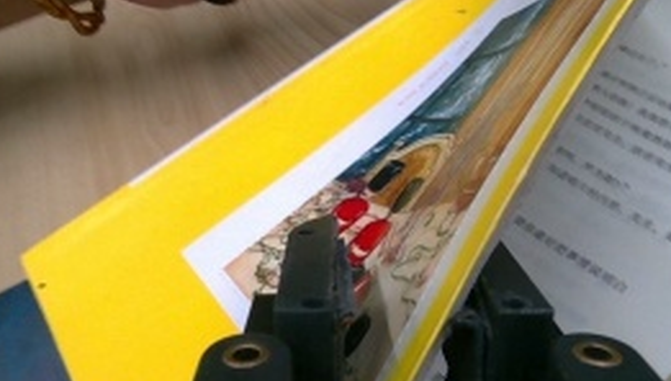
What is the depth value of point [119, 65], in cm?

33.7 cm

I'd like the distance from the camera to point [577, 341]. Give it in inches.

2.7 in

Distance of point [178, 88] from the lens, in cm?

31.2 cm

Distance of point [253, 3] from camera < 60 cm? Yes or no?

yes

